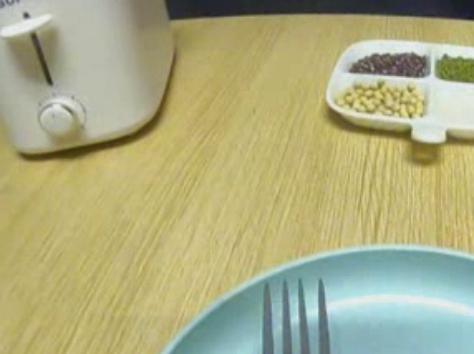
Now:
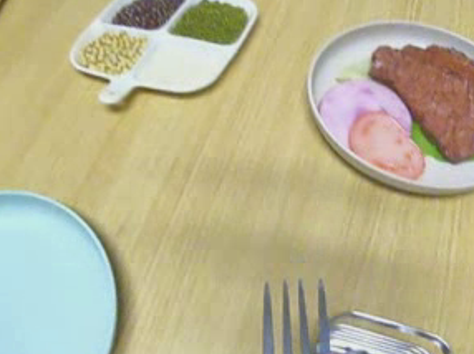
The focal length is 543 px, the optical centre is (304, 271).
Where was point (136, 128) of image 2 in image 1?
[466, 179]
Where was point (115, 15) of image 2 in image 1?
[353, 68]
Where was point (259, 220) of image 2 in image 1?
out of view
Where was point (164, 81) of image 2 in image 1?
out of view
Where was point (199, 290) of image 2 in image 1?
out of view
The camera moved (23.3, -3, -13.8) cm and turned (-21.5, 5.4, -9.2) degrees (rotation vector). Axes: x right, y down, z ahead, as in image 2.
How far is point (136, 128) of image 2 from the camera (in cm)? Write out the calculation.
Same point in image 1: (466, 179)
Lens distortion: too large to triangulate
Depth ≈ 42.7 cm
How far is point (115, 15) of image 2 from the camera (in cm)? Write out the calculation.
Same point in image 1: (353, 68)
Lens distortion: too large to triangulate
Depth ≈ 46.5 cm
